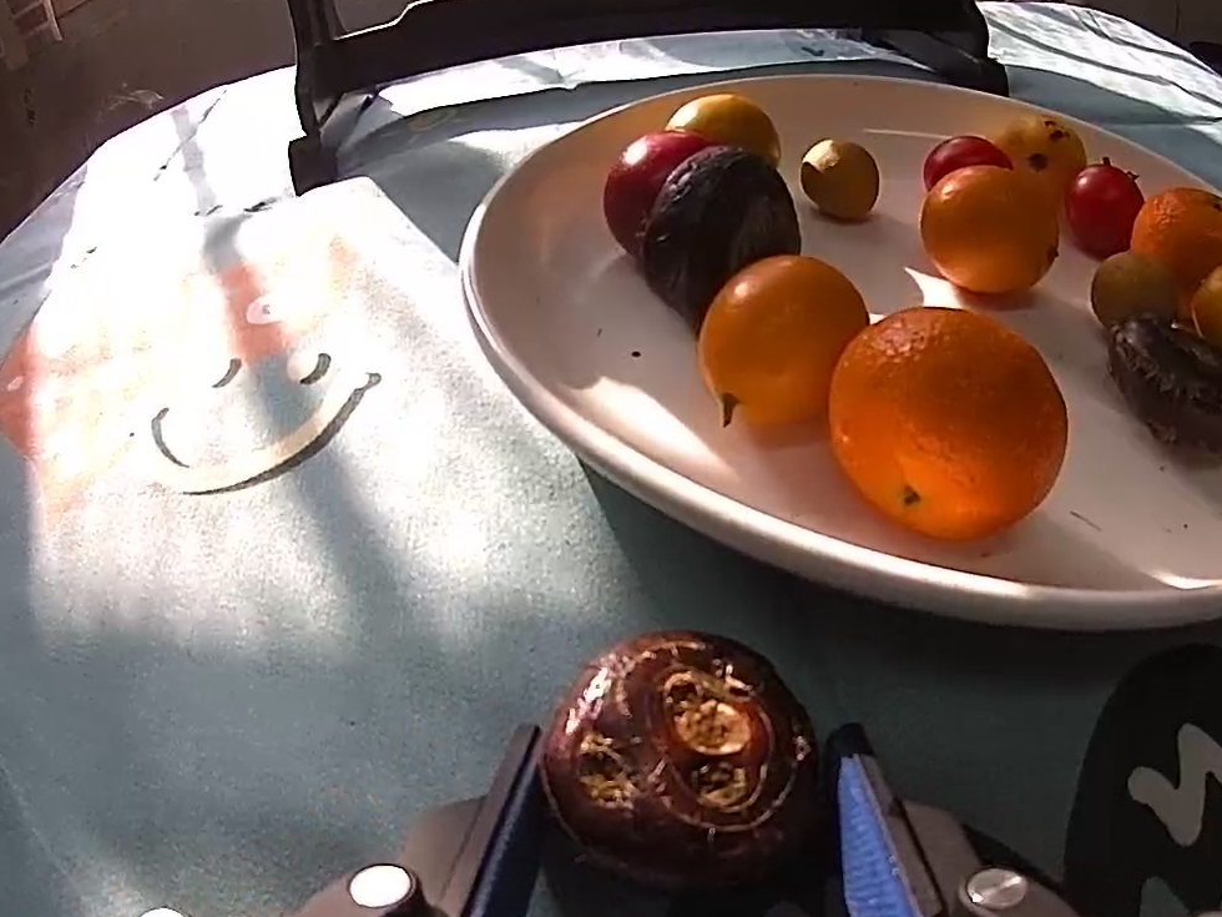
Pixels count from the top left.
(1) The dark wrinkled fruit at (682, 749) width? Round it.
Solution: approximately 4 cm
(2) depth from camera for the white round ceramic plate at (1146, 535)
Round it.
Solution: approximately 14 cm
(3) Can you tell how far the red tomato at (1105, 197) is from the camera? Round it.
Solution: approximately 21 cm
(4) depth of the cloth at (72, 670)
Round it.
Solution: approximately 13 cm
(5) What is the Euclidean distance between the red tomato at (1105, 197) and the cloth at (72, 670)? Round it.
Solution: approximately 32 cm
